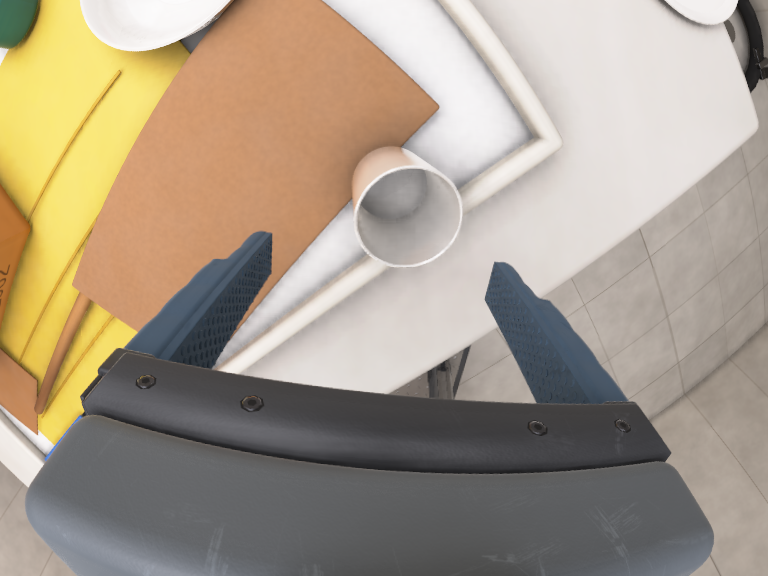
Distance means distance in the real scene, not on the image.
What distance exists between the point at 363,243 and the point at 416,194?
0.09 meters

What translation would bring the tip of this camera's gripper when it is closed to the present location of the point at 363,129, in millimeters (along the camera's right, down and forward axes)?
(-15, -111, 75)

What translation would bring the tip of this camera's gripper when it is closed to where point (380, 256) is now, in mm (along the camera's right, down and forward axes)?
(-1, -10, 53)

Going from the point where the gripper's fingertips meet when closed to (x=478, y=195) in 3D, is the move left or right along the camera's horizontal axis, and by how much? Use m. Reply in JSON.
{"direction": "right", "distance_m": 0.076}

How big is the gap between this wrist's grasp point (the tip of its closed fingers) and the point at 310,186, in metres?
0.13

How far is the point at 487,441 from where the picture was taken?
0.227 ft

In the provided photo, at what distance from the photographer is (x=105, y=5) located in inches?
8.14

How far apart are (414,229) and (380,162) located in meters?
0.07

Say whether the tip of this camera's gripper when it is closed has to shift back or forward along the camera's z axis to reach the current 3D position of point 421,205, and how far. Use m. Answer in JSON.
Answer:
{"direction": "forward", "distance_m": 0.102}

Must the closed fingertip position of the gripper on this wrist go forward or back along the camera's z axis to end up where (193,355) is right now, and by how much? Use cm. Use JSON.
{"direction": "back", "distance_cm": 9.8}

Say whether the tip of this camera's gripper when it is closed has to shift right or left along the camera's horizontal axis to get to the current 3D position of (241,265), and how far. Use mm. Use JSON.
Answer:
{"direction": "left", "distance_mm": 59}

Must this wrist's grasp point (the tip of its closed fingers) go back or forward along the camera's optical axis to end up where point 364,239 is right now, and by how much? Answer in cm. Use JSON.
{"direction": "forward", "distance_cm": 5.0}

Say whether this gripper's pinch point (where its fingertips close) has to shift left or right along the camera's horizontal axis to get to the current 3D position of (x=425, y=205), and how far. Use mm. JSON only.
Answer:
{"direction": "right", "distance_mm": 34}

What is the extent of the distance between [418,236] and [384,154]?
0.07 m

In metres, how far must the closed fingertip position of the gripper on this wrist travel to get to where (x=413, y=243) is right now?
0.08

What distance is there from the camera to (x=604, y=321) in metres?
1.23

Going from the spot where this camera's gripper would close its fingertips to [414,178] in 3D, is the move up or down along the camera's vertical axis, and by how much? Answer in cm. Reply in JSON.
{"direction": "up", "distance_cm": 7.6}

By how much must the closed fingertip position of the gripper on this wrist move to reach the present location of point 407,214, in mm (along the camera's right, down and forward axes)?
(20, -49, 109)

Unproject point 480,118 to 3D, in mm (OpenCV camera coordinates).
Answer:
(80, -140, 291)

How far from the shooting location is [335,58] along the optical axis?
0.824ft
